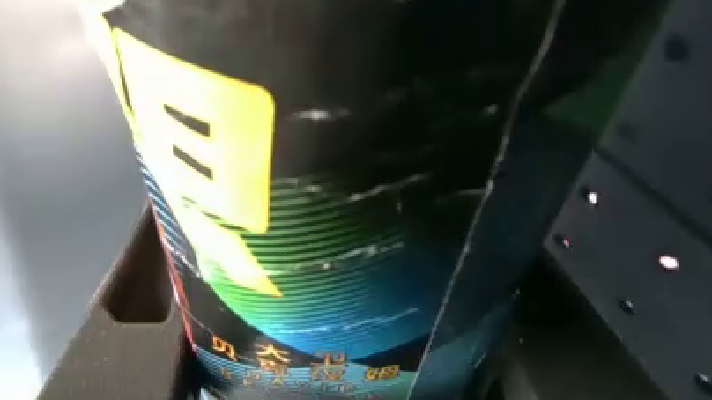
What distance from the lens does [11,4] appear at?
0.274 metres

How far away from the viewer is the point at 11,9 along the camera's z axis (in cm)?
27.2

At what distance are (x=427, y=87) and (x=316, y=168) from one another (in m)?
0.013

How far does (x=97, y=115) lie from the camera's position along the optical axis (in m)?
0.231

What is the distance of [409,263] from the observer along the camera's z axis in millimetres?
65

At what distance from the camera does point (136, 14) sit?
0.045 metres

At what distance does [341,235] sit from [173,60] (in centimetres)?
2.5

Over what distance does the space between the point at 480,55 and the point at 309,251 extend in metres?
0.027

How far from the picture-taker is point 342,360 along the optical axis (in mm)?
76

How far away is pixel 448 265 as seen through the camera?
0.066m

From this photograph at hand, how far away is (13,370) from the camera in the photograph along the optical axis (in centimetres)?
16.8

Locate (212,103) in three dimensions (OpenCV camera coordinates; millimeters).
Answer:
(-13, -9, 49)

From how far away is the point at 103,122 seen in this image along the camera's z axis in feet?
0.750

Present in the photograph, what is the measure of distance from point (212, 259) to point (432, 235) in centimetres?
2.5

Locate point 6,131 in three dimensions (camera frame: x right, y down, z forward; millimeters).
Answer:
(-146, -28, 223)

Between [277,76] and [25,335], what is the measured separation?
6.70 inches

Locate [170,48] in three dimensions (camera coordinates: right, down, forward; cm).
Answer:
(-1.6, -1.3, 4.6)
